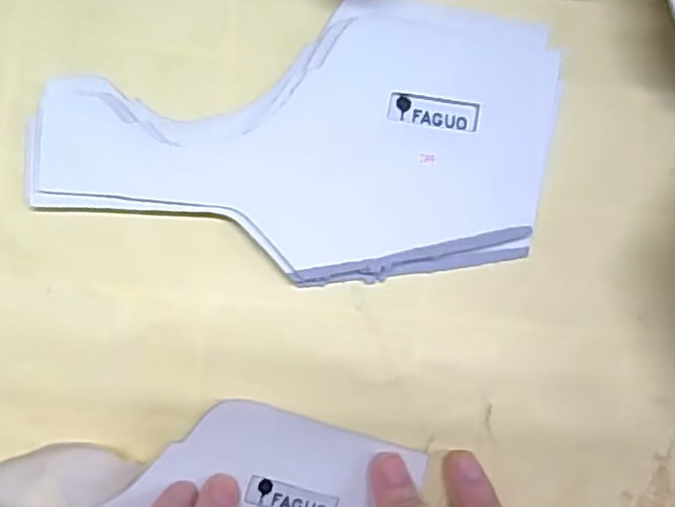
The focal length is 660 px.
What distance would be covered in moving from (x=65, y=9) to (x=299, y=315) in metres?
0.149

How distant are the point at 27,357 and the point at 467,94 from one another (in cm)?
19.7

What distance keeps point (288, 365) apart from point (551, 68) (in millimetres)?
154

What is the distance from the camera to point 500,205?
0.850 ft

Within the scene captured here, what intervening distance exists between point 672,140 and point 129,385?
236mm

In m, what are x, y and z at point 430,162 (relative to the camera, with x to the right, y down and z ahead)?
(0.035, -0.035, 0.257)

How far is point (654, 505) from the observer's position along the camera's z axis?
0.270 metres

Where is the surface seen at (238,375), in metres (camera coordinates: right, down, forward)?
(-0.038, 0.047, 0.252)

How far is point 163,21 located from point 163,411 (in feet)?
0.498

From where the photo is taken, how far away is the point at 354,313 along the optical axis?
25.8 cm

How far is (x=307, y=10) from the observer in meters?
0.263

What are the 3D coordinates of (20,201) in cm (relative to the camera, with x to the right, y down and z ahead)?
(-12.2, -2.0, 24.3)

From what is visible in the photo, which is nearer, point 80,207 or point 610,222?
point 80,207

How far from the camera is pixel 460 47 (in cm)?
26.0

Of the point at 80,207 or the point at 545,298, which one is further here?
the point at 545,298

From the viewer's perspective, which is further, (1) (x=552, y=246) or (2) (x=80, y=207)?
(1) (x=552, y=246)

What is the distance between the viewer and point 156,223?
24.7 cm

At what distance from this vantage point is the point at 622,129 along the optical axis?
0.278 m

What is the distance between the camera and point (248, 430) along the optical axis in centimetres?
25.0

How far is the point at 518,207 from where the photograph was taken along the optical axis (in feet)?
0.855

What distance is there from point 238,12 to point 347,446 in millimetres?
175
